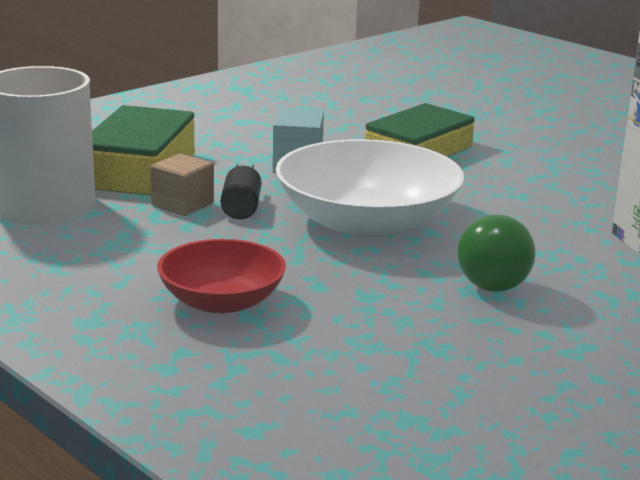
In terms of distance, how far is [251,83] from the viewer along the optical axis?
126.3 cm

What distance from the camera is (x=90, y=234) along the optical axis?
898 millimetres

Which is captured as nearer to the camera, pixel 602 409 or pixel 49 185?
pixel 602 409

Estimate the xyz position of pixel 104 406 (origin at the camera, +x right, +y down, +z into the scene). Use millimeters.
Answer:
(-122, 94, 681)

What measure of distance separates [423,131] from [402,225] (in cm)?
18.9

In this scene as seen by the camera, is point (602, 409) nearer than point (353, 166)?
Yes

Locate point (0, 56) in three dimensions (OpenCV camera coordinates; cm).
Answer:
(-113.9, -65.4, 428.5)

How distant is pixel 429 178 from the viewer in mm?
959

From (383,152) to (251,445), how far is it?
0.390 meters

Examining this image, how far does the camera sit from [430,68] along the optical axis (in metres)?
1.335

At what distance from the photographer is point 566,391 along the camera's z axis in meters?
0.711

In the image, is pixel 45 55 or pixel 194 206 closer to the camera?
pixel 194 206

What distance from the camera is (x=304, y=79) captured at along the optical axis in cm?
128.2

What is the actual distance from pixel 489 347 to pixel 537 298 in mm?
82

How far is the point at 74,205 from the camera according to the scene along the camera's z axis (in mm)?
918

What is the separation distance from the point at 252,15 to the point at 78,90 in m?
1.416

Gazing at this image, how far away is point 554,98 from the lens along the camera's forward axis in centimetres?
124.5
